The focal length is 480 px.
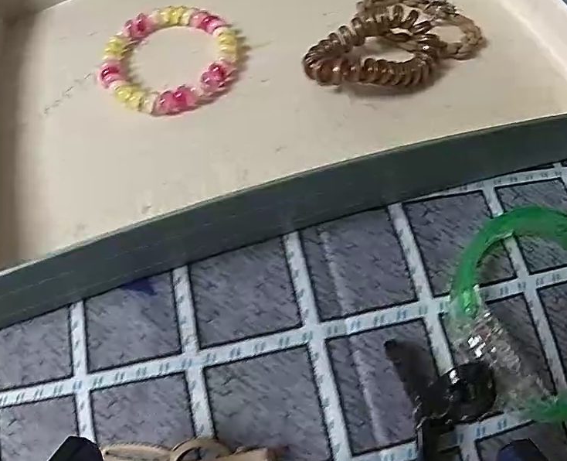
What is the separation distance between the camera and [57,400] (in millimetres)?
139

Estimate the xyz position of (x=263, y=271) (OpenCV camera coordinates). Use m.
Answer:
(-0.007, 0.014, 0.159)

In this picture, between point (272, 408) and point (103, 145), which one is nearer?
point (272, 408)

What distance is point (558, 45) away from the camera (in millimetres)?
209

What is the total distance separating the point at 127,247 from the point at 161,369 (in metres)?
0.04

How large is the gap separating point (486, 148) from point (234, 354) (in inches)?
4.28

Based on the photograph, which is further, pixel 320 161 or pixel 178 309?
pixel 320 161

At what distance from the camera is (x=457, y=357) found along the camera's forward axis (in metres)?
0.14

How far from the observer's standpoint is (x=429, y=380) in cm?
13.8

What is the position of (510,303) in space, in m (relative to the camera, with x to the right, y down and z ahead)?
(0.078, 0.023, 0.150)

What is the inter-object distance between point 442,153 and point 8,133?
0.19 metres

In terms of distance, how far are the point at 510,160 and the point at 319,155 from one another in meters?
0.07

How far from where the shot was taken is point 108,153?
7.18 inches

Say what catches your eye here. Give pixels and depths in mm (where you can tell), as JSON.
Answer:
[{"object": "tray", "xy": [293, 208], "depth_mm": 151}, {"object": "braided bronze chain", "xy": [448, 15]}, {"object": "brown coiled hair tie", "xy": [362, 55]}]

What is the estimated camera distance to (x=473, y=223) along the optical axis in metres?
0.17

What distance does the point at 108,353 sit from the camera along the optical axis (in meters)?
0.15

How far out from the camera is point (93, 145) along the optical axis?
185 millimetres

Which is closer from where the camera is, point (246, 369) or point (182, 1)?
point (246, 369)
